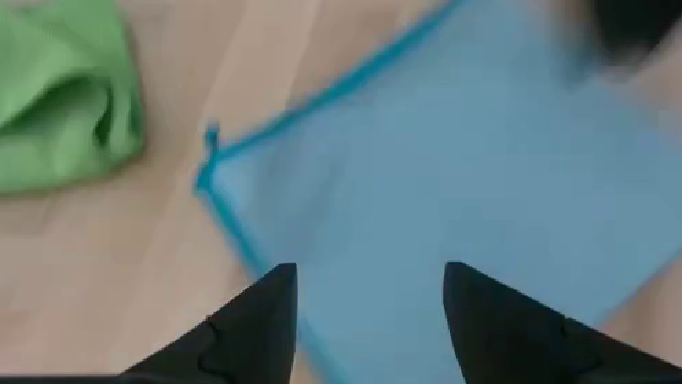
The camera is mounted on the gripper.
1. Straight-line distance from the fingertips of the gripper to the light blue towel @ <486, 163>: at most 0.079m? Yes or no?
No.
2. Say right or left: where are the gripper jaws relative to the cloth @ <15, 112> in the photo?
right
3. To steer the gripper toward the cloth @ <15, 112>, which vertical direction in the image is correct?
up
